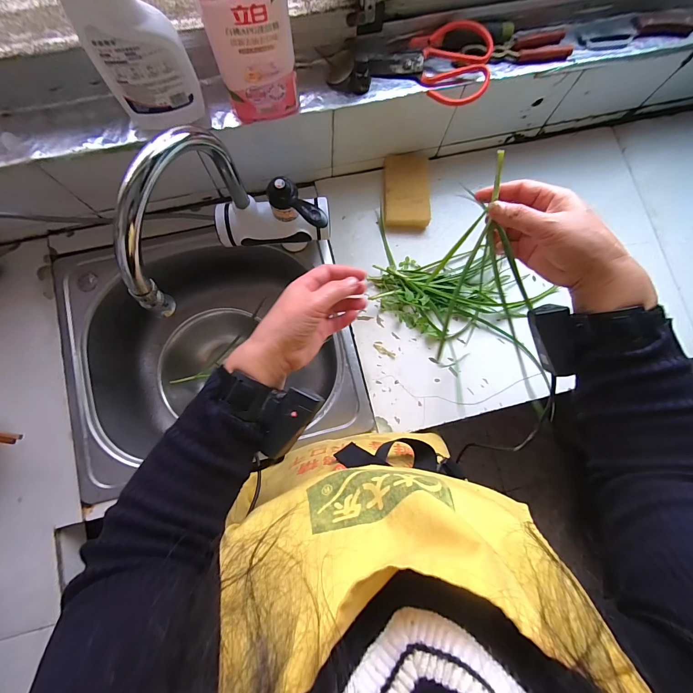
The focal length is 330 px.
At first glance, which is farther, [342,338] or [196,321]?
[196,321]

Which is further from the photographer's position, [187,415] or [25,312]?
[25,312]

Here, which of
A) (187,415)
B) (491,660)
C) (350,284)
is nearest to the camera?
(491,660)

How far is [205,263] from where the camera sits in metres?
0.662

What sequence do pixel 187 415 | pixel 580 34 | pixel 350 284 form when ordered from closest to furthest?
pixel 187 415
pixel 350 284
pixel 580 34

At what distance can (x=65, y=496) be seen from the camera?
23.25 inches

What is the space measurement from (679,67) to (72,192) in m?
0.997

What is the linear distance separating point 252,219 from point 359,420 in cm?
35.6

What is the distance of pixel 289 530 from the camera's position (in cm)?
25.1

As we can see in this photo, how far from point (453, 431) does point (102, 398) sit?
120.2 cm

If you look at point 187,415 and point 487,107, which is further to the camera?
point 487,107

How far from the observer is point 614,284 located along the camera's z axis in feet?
0.956

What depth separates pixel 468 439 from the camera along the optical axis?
134.9 cm

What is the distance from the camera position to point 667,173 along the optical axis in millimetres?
689

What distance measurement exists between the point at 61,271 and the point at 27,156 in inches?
7.25

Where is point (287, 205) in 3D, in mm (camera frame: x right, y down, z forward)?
(-81, -194, 459)

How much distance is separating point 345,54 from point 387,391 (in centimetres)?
49.7

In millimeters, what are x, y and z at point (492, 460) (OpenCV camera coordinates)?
(577, 452, 1320)

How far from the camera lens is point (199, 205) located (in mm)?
591

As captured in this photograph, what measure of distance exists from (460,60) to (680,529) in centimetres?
59.9

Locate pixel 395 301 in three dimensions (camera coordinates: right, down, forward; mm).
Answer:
(85, -78, 572)

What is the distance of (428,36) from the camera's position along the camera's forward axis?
1.561ft

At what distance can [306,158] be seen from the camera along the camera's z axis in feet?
1.944
